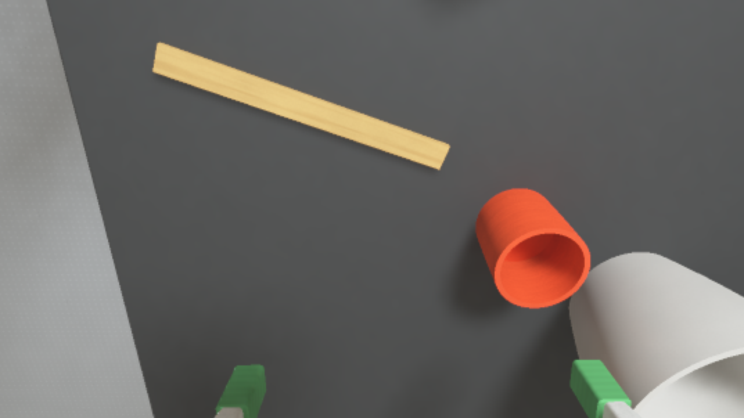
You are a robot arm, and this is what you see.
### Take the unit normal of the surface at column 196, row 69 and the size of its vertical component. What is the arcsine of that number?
Approx. 90°

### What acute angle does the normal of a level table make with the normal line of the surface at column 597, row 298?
Approx. 77°

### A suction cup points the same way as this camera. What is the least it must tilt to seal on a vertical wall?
Approx. 63°

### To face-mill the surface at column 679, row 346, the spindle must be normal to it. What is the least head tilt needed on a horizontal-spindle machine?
Approx. 4°

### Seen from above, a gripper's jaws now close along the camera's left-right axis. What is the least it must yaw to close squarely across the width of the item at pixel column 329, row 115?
Approx. 68°

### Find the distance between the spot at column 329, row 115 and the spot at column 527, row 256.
Approx. 5in

